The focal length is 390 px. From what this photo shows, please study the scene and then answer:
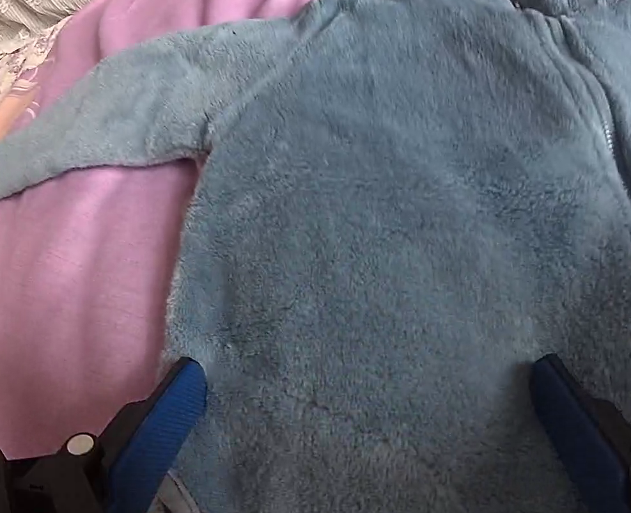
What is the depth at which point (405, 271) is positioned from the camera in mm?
113

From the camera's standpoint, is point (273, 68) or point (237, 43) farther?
point (237, 43)

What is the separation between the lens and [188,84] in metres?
0.203

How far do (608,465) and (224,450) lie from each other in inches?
3.75

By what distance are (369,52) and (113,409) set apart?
0.203 meters

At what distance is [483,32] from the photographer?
175 mm

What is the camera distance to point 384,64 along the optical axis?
0.177 meters

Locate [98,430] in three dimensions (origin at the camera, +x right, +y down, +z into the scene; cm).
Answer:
(-8.5, 6.5, 12.3)

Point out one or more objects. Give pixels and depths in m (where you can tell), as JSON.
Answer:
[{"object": "lilac bedspread", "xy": [20, 313]}, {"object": "fluffy blue fleece zip jacket", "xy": [436, 230], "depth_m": 0.118}]

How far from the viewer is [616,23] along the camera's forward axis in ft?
0.528

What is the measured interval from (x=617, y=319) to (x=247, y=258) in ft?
0.383

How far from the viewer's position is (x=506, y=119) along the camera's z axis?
139 mm

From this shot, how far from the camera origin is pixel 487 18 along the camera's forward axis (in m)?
0.182

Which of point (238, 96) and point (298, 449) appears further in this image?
point (238, 96)

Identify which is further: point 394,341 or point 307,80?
point 307,80

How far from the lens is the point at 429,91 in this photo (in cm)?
16.0

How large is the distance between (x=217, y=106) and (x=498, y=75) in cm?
13.6

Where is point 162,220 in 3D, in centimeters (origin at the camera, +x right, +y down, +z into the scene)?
(-7.0, -1.6, 16.9)
